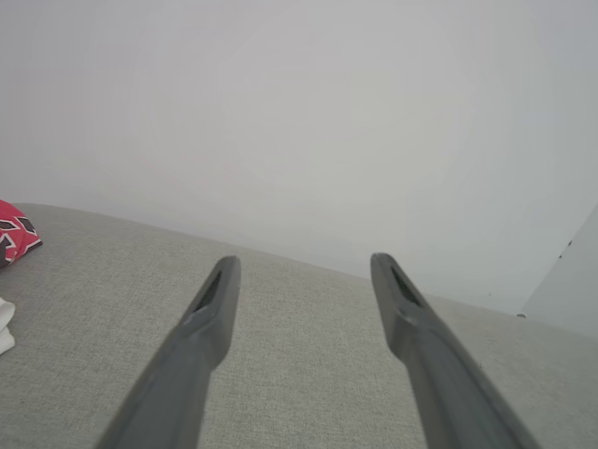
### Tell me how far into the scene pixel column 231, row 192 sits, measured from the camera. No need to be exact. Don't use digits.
fifty-eight centimetres

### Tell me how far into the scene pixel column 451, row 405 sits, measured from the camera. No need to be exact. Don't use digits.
six centimetres

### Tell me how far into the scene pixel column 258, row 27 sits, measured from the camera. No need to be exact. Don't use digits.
forty-eight centimetres

